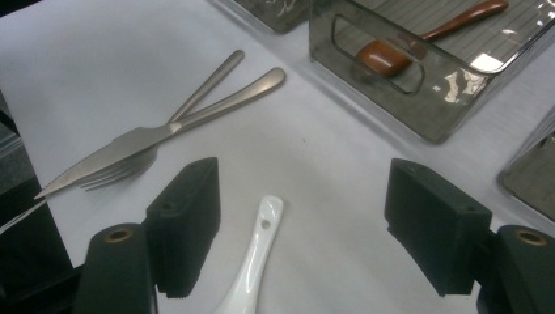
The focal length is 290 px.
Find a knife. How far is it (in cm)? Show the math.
Pixel: (142, 138)
Endpoints: (52, 180), (285, 72)
Span in pixels = √((285 - 52)² + (180 - 72)²) = 257 px
Real span ≈ 22.0 cm
Depth = focal length · real span / span in pixels = 290 · 22.0 / 257 = 24.8 cm
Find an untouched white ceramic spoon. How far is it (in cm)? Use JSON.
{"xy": [244, 297], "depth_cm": 17.5}
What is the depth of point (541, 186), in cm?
17.5
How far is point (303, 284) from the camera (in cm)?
18.2
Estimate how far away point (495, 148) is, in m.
0.216
